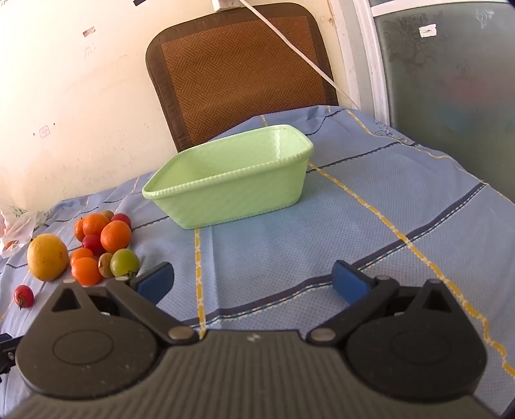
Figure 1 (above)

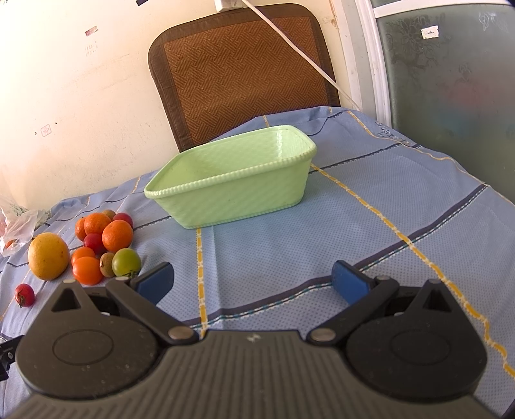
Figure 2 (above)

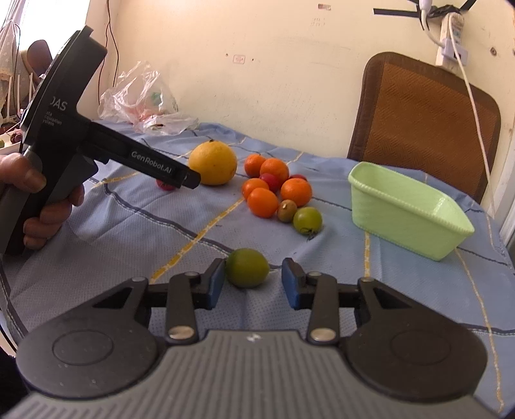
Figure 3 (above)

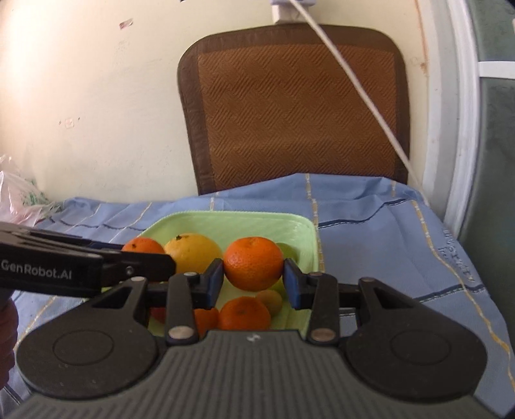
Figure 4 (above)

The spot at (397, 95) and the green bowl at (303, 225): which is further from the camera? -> spot at (397, 95)
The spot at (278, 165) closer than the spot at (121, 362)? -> no
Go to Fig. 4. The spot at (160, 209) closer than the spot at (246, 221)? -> no
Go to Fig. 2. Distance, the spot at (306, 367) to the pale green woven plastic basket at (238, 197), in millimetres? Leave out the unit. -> 181
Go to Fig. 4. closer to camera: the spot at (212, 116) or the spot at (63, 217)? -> spot at (212, 116)
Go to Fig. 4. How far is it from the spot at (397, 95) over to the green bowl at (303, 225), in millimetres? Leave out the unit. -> 294
